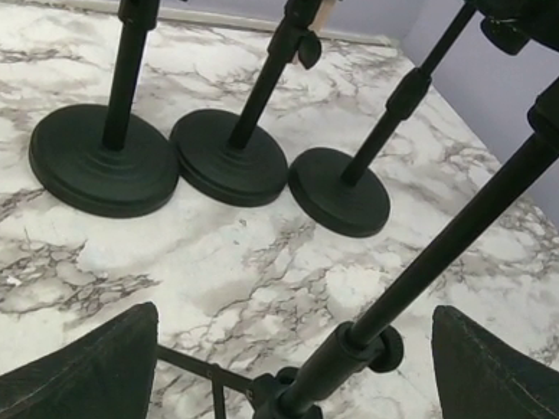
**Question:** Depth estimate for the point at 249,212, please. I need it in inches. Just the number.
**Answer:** 19.6

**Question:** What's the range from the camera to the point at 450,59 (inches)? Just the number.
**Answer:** 34.2

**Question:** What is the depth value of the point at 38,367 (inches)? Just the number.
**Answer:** 4.0

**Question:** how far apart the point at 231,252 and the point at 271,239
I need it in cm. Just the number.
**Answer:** 4.5

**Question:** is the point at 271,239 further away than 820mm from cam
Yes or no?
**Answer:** no

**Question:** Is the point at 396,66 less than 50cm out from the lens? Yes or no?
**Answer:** no

